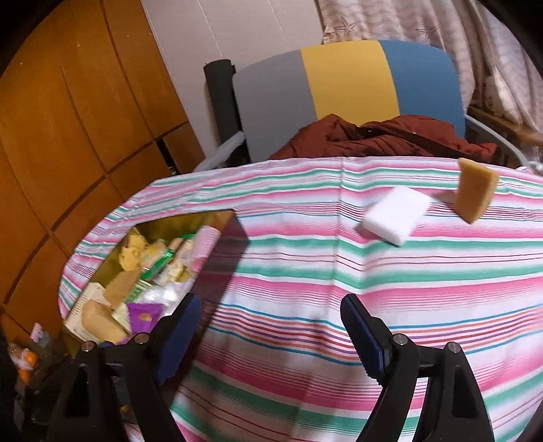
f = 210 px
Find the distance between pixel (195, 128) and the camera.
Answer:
About 1286 millimetres.
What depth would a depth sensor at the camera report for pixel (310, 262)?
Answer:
About 222 millimetres.
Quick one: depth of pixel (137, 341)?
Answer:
About 66 millimetres.
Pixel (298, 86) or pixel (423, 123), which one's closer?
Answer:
Pixel (423, 123).
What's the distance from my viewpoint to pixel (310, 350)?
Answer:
About 151 millimetres.
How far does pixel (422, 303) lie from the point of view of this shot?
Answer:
About 145 millimetres.
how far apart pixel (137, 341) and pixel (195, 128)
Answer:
About 1554 millimetres.
